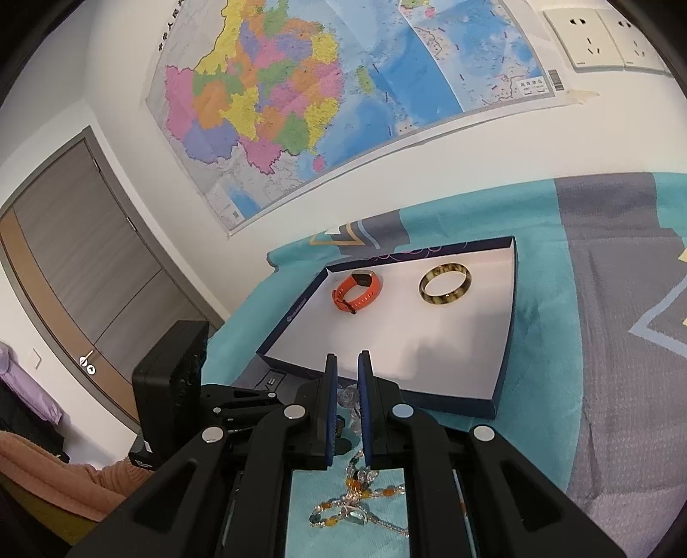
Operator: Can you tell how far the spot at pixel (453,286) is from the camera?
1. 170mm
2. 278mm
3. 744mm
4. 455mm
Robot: 2
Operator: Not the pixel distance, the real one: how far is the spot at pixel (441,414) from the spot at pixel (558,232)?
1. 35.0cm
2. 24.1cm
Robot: 2
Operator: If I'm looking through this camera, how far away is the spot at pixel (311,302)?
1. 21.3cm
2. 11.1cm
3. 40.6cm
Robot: 3
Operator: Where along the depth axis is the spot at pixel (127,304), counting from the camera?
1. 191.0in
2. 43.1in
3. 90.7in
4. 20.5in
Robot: 2
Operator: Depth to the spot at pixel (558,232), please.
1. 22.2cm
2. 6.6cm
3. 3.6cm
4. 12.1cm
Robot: 1
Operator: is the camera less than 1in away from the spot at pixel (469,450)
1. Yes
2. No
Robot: 2
